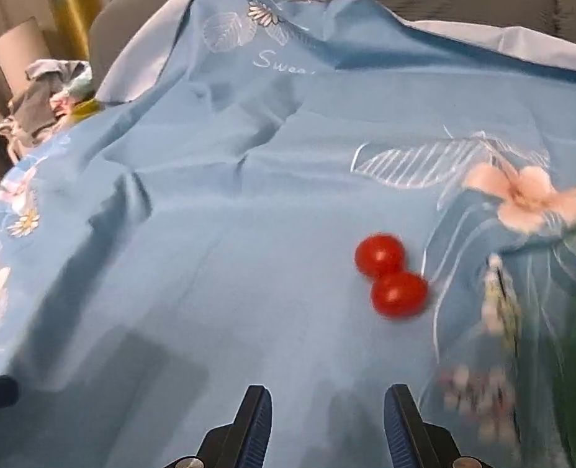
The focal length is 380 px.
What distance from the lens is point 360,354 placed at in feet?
0.596

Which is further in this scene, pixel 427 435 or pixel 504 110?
pixel 504 110

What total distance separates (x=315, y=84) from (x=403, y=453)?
1.425 feet

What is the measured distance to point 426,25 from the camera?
417 millimetres

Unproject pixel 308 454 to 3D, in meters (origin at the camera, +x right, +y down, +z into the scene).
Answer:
(0.008, 0.096, 0.149)

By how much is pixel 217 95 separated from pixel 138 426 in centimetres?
37.5

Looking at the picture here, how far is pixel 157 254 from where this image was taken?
27.4 centimetres

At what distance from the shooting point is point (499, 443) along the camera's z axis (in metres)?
0.105

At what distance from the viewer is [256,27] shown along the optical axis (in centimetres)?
49.6

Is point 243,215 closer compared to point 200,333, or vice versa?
point 200,333

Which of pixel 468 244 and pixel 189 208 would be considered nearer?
pixel 468 244

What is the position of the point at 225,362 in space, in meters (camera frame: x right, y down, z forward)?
(-0.035, 0.068, 0.196)

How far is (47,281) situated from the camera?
0.779 feet

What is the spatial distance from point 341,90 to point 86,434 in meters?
0.407

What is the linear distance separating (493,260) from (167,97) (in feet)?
1.522

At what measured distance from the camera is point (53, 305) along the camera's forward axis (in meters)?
0.229

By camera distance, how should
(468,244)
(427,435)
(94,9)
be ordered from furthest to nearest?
(94,9) → (468,244) → (427,435)

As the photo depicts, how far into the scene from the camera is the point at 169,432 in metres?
0.171

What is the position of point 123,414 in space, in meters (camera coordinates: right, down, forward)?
(-0.095, 0.096, 0.183)

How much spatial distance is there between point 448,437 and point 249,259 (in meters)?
0.181

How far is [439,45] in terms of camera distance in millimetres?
428

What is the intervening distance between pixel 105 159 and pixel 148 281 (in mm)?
172

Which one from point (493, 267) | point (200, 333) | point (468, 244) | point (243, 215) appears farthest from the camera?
point (243, 215)
